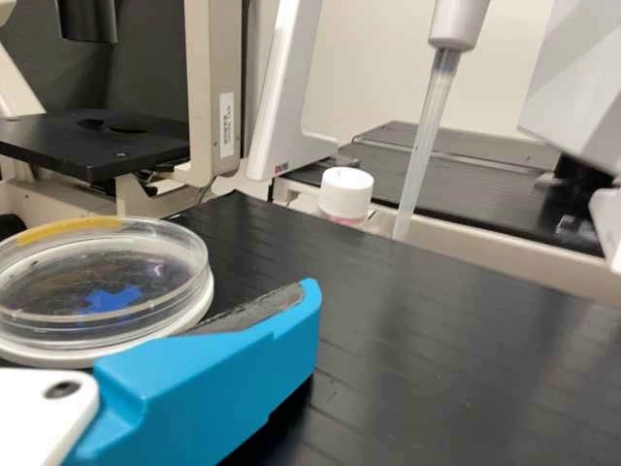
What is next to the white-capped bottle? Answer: A translucent pipette-like tip is just to the right of the white-capped bottle.
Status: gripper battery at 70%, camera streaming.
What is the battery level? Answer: 70%
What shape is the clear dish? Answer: The clear dish is round and shallow.
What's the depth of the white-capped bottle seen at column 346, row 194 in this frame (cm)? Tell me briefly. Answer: 31.9 cm, roughly.
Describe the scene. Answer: This looks like a laboratory bench with a black, ridged surface and microscope-like equipment behind it. A clear round dish sits on the left near a bright blue gripper part, and a bottle with a white cap stands further back. A pipette-like tool with a translucent tip hangs down beside the bottle.
